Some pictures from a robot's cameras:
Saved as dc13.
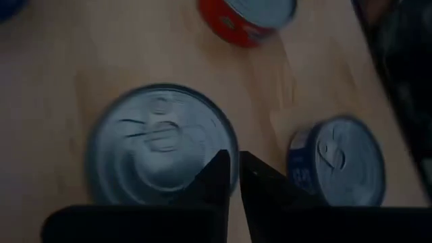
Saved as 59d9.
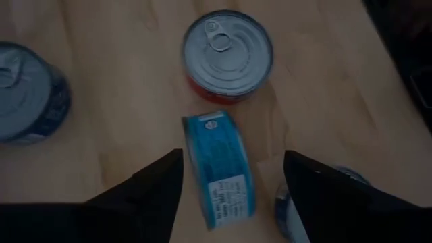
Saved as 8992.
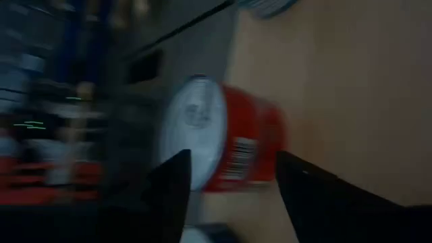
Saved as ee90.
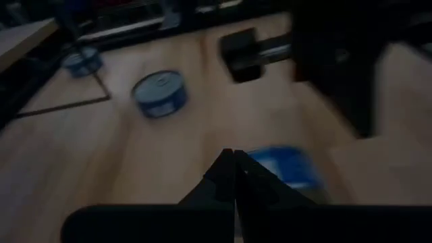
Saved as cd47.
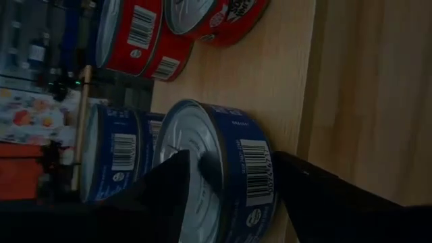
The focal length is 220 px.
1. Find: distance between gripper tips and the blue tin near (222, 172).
20 millimetres.
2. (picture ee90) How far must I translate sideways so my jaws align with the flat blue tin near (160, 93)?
Around 96 millimetres left.
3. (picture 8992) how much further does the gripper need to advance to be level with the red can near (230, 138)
Close to 17 millimetres.
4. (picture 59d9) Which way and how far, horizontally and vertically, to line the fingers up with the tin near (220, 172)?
About 8 millimetres left and 18 millimetres down.
